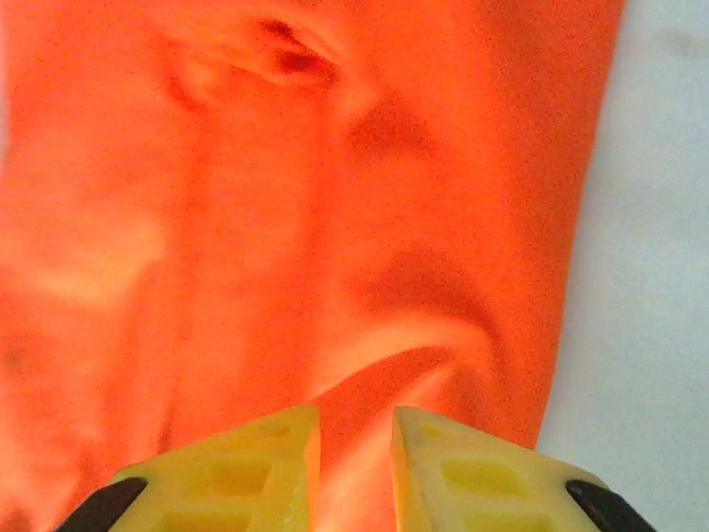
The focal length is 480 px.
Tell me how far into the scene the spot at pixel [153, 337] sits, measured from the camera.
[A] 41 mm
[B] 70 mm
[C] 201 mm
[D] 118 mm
[C]
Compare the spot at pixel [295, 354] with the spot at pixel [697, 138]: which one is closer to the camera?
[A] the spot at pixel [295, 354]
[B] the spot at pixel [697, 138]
[B]
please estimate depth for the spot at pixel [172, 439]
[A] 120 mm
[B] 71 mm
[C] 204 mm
[C]
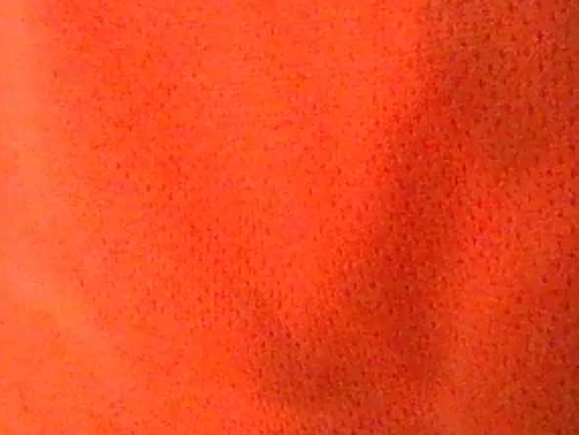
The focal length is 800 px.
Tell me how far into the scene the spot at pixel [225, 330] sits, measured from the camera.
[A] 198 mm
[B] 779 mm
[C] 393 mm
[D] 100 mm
[D]
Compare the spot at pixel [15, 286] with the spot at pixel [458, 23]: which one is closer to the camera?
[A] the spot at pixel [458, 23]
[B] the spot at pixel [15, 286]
[A]
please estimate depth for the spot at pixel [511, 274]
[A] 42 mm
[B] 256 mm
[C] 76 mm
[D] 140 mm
[C]
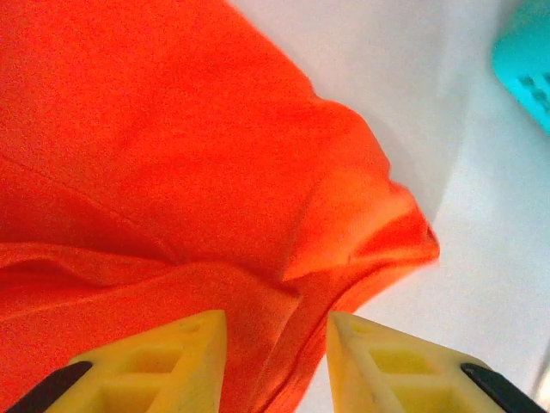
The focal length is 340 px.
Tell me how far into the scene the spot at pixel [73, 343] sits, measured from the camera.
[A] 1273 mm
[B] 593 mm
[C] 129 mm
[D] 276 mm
[C]
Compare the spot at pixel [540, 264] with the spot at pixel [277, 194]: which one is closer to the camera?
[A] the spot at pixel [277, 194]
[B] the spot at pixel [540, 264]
[A]
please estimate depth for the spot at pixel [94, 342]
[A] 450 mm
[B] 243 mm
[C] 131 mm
[C]
